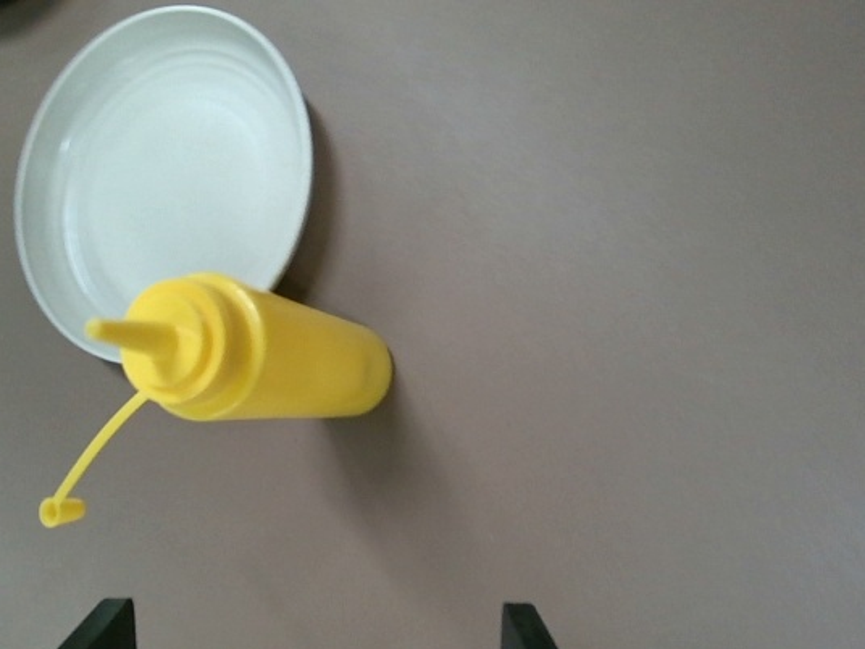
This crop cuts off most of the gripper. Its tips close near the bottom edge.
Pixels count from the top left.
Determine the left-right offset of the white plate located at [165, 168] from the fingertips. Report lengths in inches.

4.2 in left

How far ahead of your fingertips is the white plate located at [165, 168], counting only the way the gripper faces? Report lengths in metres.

Roughly 0.226 m

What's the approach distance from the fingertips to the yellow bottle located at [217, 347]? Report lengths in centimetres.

Roughly 2.4 cm

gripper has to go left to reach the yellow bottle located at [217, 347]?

Yep

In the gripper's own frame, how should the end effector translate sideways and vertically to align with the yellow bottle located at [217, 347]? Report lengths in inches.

1.2 in left, 2.7 in up

